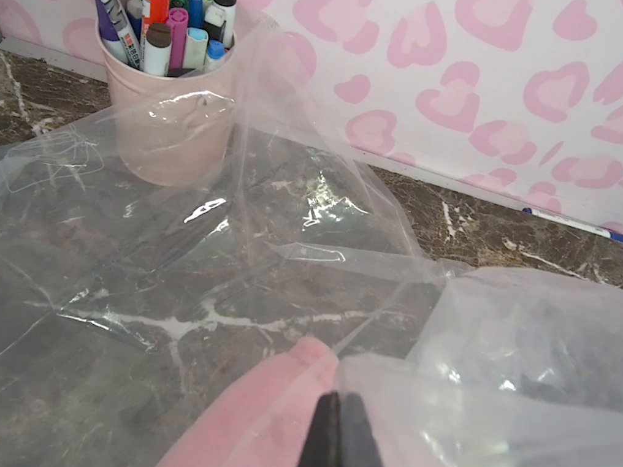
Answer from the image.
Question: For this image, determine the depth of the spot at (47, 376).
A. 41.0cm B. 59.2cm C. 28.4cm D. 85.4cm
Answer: C

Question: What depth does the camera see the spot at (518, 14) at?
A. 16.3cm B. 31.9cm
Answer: B

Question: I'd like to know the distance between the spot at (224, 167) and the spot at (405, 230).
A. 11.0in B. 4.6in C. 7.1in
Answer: C

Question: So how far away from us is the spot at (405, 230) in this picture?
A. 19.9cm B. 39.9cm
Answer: B

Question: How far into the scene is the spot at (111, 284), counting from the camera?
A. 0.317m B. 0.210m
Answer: A

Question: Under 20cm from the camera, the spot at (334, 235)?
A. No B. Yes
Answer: A

